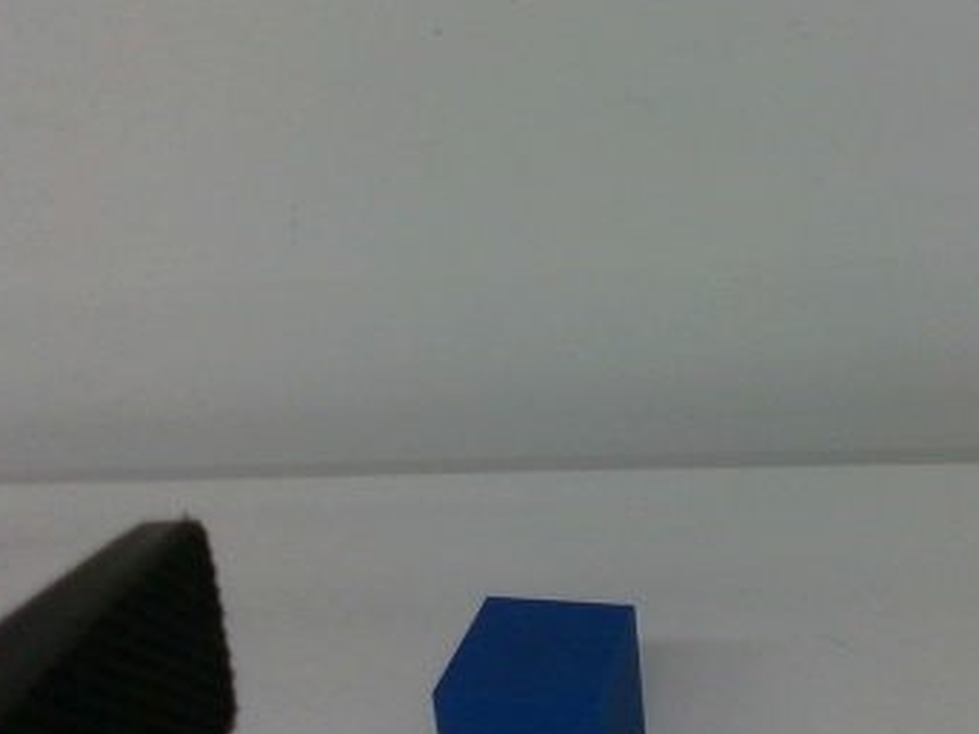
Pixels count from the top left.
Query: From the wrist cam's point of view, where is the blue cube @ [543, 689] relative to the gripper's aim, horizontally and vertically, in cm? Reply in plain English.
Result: 3.6 centimeters to the left and 16.7 centimeters down in the gripper's frame.
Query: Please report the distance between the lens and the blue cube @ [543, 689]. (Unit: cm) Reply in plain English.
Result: Approximately 37.5 centimeters.
